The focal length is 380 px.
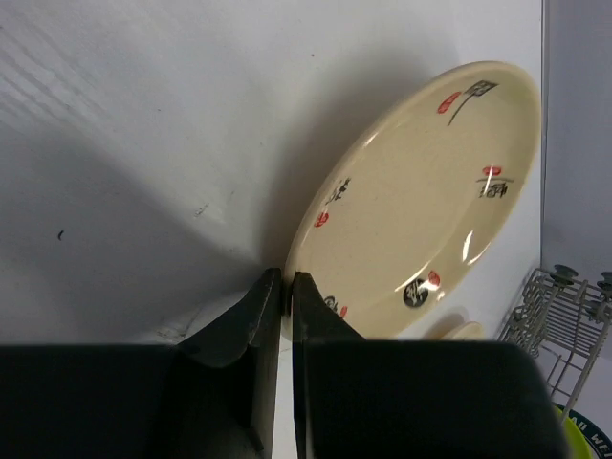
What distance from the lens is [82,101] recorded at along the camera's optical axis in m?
0.090

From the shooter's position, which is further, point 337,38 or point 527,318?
point 527,318

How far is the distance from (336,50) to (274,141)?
0.140 feet

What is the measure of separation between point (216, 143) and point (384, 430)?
0.345 feet

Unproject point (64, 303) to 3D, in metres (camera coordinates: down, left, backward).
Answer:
(0.019, 0.066, -0.103)

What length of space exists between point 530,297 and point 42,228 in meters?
0.568

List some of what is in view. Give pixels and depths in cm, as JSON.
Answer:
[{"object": "plate", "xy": [421, 201], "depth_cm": 19.2}]

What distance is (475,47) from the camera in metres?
0.207

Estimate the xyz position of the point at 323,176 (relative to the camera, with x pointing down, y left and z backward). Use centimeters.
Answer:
(-2.5, -0.9, -15.8)

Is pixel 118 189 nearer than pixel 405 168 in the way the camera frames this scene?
Yes

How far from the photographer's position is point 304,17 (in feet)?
0.412

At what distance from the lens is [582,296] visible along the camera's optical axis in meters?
0.508

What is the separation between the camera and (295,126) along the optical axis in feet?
0.453

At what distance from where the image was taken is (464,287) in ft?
1.060

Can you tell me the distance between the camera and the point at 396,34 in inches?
6.27

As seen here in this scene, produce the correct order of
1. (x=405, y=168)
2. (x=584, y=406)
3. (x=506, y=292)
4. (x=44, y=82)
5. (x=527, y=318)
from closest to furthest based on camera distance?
(x=44, y=82) < (x=405, y=168) < (x=506, y=292) < (x=527, y=318) < (x=584, y=406)

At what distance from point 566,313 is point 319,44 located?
25.40 inches

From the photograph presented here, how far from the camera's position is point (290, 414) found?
0.199 meters
